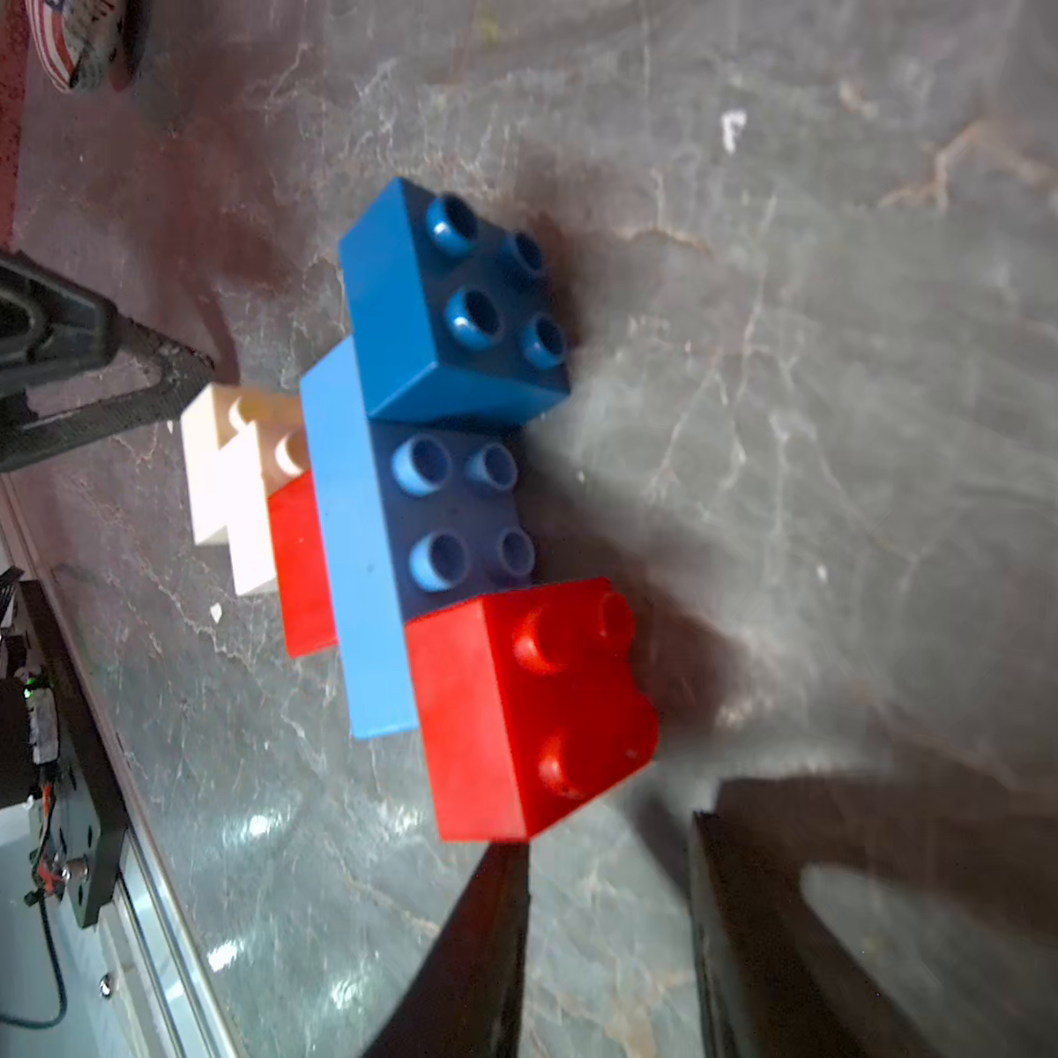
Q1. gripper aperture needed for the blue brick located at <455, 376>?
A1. 3.5 cm

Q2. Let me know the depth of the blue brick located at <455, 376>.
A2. 9.4 cm

